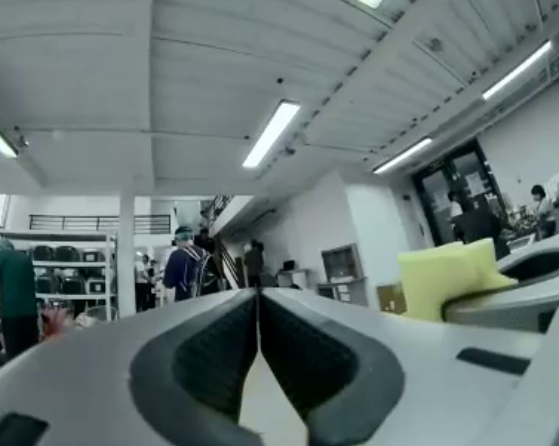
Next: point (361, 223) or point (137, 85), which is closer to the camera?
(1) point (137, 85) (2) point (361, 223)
1
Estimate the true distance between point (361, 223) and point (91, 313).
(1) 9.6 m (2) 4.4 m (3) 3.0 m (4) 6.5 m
2
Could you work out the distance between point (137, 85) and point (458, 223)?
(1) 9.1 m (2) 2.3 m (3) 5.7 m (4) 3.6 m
2
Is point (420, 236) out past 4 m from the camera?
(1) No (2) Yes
2
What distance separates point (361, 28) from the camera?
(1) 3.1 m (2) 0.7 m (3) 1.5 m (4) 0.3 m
3
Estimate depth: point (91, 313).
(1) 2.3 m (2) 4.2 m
1
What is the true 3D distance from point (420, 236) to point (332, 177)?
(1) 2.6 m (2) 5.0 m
1
